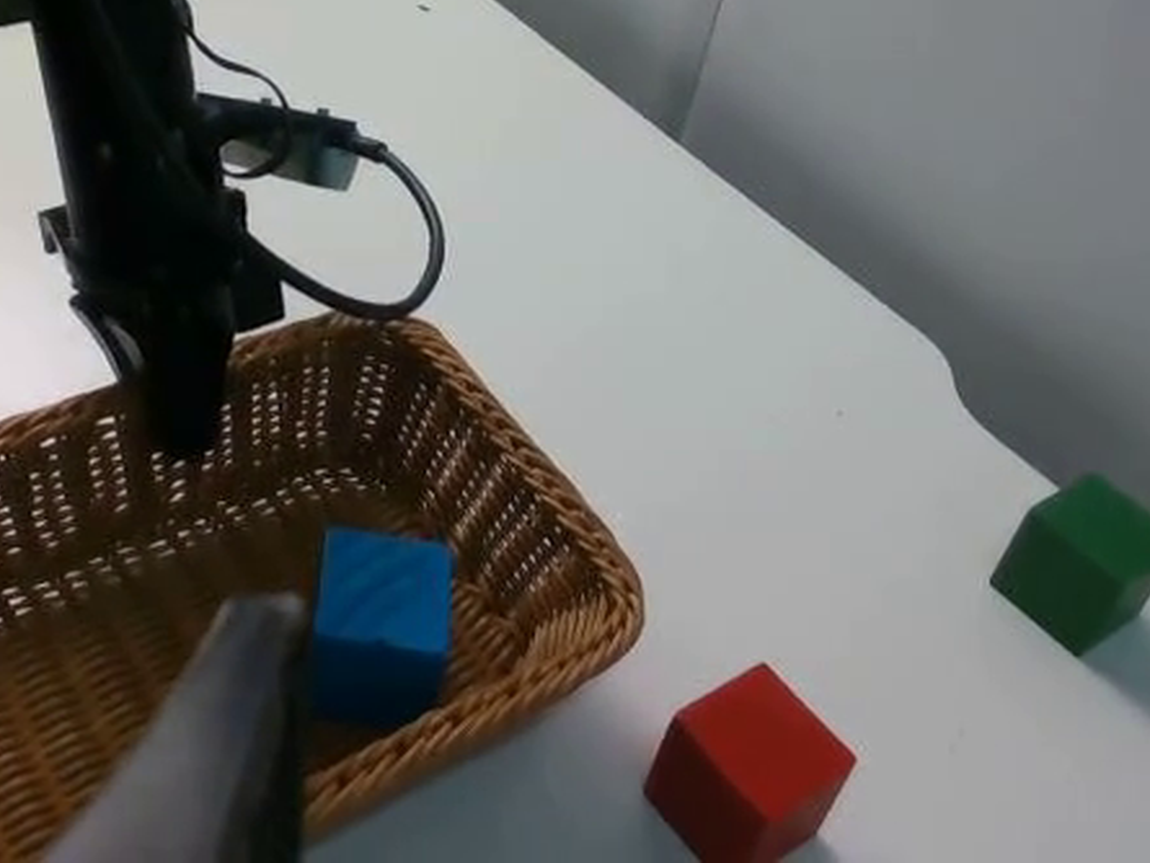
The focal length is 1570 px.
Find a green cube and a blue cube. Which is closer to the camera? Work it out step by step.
Green cube: pixel (1089, 554), depth ≈ 67.6 cm
Blue cube: pixel (383, 585), depth ≈ 59.0 cm
Comparison: 59.0 < 67.6
Closer: blue cube
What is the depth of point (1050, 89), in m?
0.811
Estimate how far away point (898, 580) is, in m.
0.718
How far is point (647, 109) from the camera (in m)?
1.073
